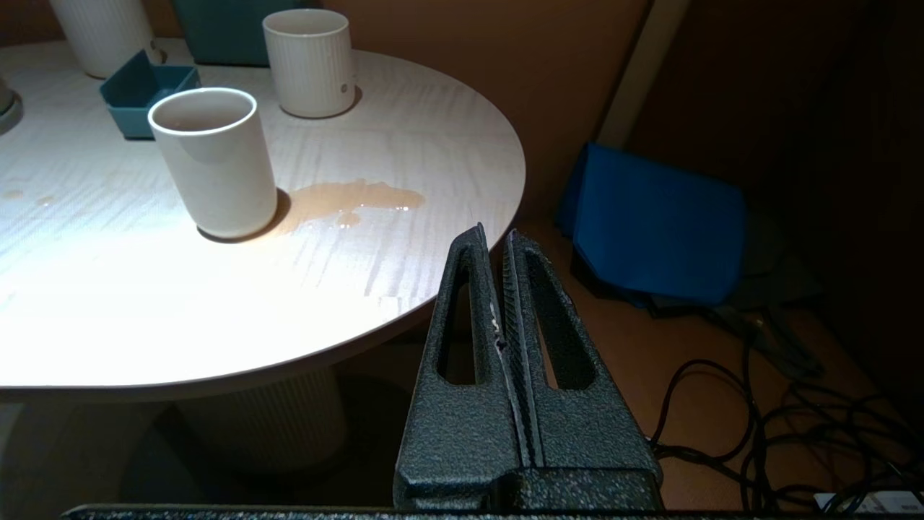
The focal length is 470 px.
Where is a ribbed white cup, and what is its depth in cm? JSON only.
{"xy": [310, 62], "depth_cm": 49.3}
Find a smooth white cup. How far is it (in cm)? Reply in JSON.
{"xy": [212, 162], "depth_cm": 32.0}
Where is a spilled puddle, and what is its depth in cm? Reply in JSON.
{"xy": [353, 198], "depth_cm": 42.8}
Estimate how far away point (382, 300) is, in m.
0.337
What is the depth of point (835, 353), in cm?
72.5
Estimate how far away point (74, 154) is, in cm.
46.1
